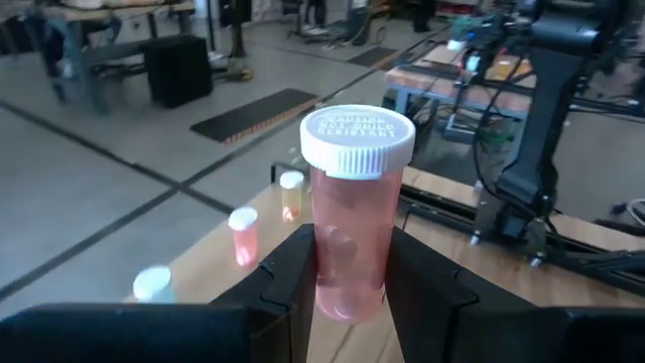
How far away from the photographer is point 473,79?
143.0 cm

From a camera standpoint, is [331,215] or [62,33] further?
[62,33]

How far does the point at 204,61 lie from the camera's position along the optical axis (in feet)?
10.694

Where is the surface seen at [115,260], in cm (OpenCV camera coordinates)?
(-99.8, 36.5, 154.4)

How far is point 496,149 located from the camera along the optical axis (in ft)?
7.689

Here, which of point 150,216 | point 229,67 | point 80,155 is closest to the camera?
point 150,216

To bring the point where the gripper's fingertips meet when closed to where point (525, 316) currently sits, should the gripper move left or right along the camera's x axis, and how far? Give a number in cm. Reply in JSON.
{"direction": "right", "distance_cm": 1.6}

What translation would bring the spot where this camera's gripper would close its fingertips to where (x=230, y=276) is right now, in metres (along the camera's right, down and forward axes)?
(-0.107, 0.076, 0.225)

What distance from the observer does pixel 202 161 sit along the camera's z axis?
2.338 m

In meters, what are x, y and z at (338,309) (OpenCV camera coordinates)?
(0.004, 0.038, 0.100)

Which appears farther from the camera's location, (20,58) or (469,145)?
(20,58)

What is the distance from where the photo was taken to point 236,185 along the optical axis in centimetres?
212.3

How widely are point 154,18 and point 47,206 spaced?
108.50 inches

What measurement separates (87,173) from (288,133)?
146.6cm

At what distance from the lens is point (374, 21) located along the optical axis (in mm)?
5919

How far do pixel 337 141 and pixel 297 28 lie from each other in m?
6.162

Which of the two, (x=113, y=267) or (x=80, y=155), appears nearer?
(x=113, y=267)

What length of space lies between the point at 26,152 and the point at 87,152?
390mm

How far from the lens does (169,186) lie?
2.081 m

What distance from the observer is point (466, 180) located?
2110mm

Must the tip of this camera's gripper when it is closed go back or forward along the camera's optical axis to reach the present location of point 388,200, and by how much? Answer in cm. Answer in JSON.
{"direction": "back", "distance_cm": 2.6}

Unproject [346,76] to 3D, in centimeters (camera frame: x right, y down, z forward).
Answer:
(28.0, -139.7, 422.2)

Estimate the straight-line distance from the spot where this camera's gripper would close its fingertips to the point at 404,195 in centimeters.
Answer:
62.6

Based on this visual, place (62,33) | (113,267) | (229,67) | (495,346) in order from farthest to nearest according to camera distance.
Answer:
1. (229,67)
2. (62,33)
3. (113,267)
4. (495,346)

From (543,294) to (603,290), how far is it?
0.108 metres

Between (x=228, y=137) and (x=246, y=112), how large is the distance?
545 millimetres

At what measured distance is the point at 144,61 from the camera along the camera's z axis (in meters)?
2.966
